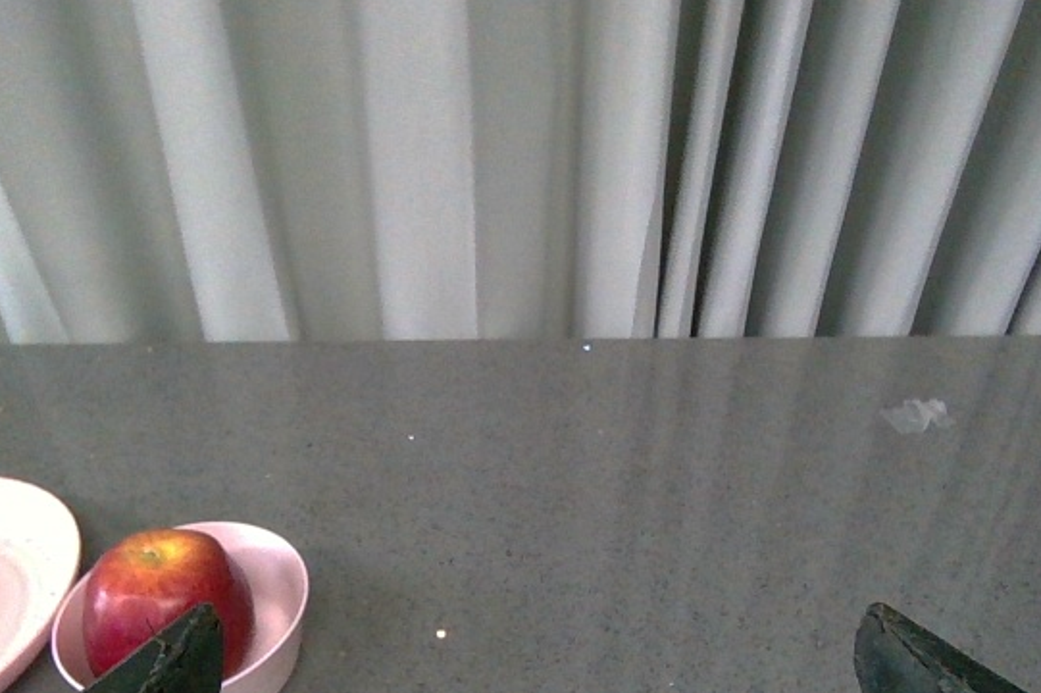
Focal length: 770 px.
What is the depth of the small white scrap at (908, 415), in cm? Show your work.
Physical span ≈ 5.3 cm
Opposite edges: (882, 415), (947, 415)
Span in pixels = 947 - 882 = 65 px
Distance = focal length · physical span / span in pixels = 770 · 5.3 / 65 = 62.8 cm
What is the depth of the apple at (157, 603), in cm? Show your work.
Physical span ≈ 7.5 cm
Opposite edges: (83, 603), (251, 603)
Span in pixels = 251 - 83 = 168 px
Distance = focal length · physical span / span in pixels = 770 · 7.5 / 168 = 34.4 cm
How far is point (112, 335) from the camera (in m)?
0.75
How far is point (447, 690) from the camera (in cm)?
38.2
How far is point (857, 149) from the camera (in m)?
0.60
